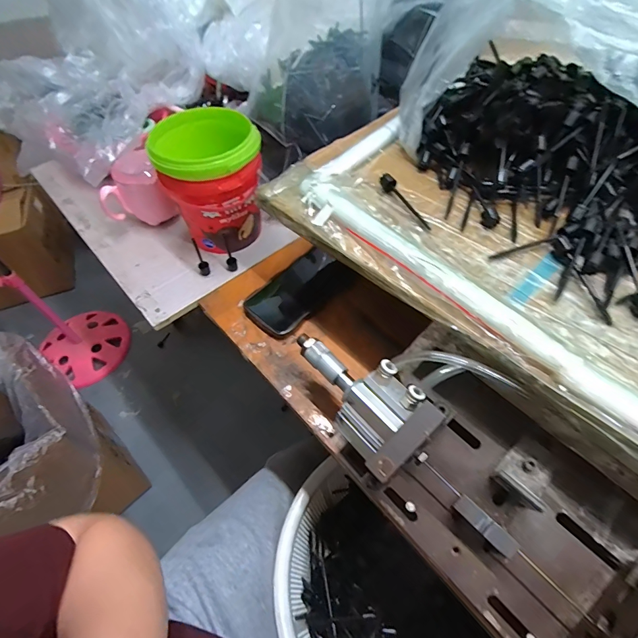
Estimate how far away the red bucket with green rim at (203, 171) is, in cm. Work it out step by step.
Edges: (212, 106), (212, 253)
Real size ≈ 20.4 cm
Size in pixels = 253 − 106 = 147 px
Focal length ≈ 380 px
Distance from the camera = focal length × real size / size in pixels = 380 × 20.4 / 147 = 52.7 cm
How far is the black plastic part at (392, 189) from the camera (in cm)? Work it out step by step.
Edges: (379, 177), (430, 228)
Real size ≈ 7.3 cm
Size in pixels = √((430 − 379)² + (228 − 177)²) = 72 px
Distance from the camera = focal length × real size / size in pixels = 380 × 7.3 / 72 = 38.5 cm
